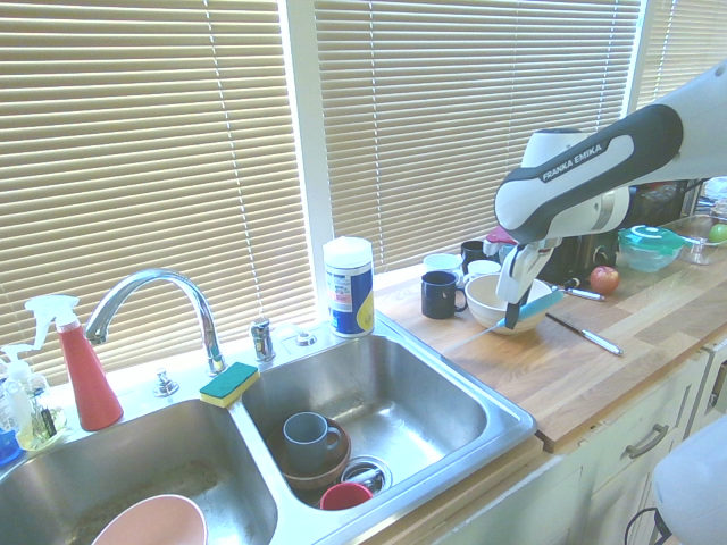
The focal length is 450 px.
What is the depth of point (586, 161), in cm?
48.0
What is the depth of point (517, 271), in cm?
67.8
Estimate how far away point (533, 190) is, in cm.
54.7
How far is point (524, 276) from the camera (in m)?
0.698
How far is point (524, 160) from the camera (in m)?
0.673
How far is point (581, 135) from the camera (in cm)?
62.9
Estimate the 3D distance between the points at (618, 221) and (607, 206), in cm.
4.1
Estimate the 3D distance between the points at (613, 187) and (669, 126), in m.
0.080
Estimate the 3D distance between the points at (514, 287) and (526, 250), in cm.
6.4
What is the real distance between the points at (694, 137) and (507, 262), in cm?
31.1
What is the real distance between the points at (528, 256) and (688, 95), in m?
0.314
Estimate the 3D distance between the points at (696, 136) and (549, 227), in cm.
18.8
